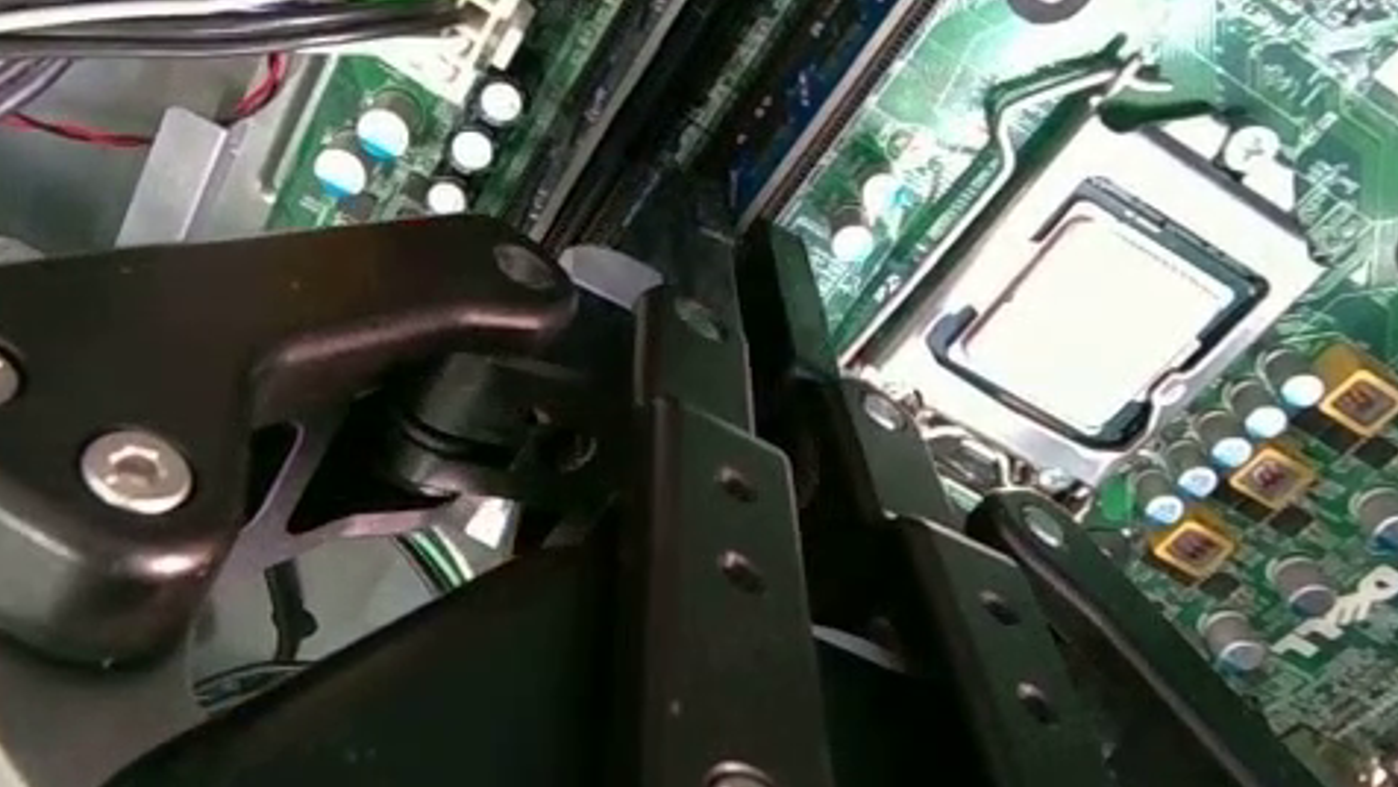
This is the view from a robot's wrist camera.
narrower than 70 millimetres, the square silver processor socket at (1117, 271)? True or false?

True

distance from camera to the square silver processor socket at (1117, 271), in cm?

17.4 centimetres

